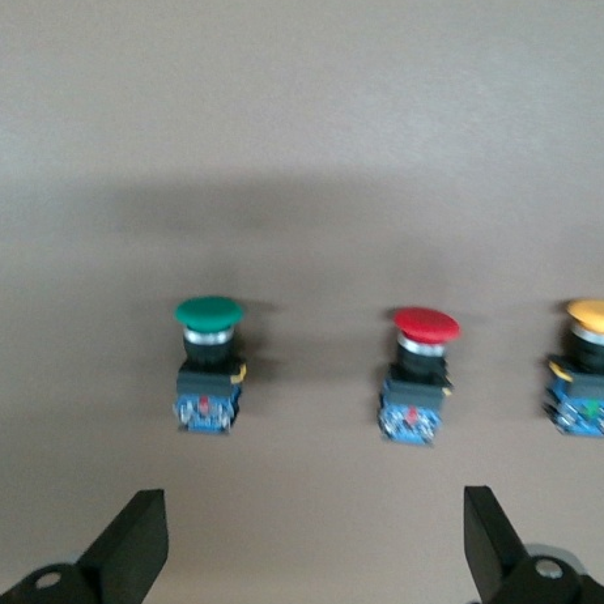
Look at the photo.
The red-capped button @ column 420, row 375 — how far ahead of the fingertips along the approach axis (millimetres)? 133 millimetres
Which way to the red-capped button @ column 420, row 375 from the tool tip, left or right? Right
